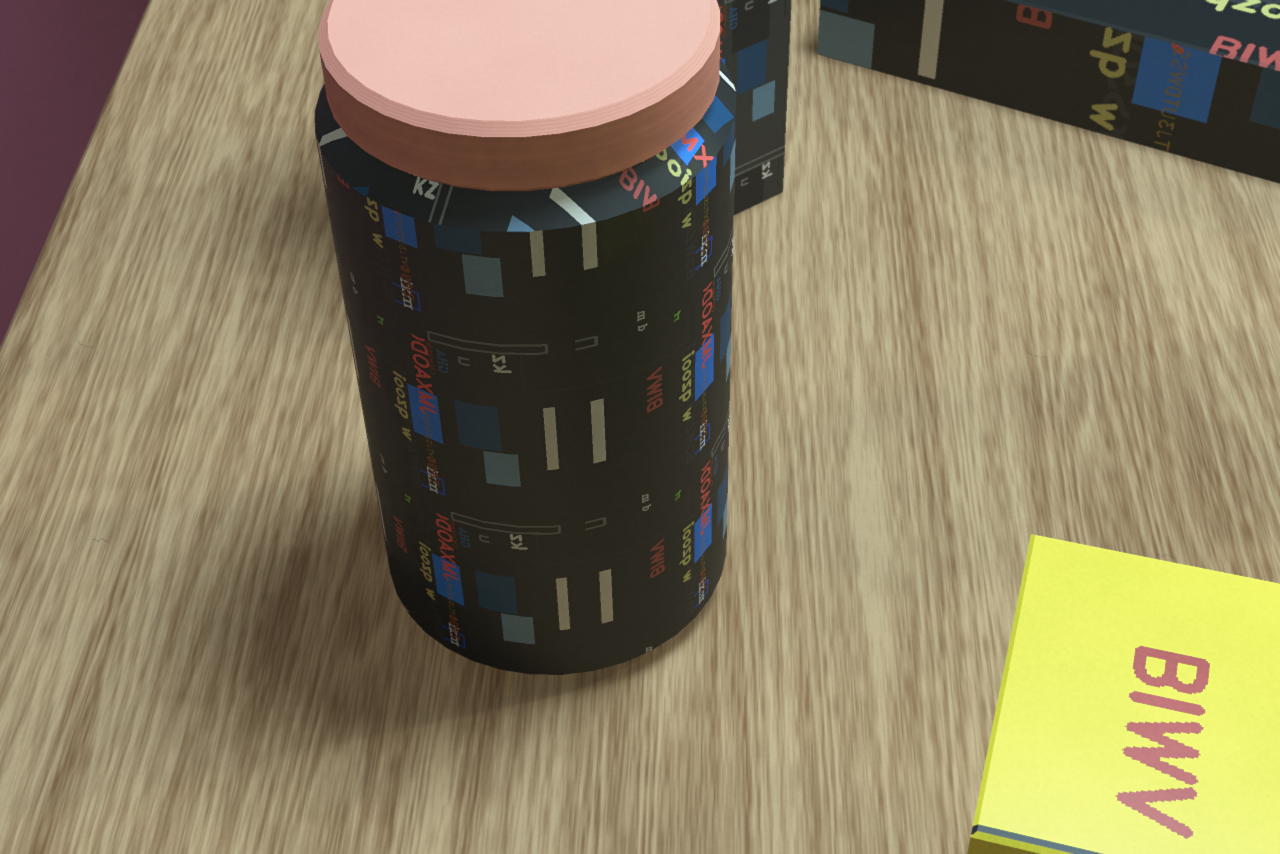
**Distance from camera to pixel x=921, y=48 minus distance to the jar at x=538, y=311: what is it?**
0.243 meters

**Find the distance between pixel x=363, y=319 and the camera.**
0.363 meters

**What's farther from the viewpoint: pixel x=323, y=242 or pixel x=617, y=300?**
Pixel x=323, y=242

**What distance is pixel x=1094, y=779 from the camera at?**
0.280 meters

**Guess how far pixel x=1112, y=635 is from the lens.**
0.301 meters

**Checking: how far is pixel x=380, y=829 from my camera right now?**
0.392 meters

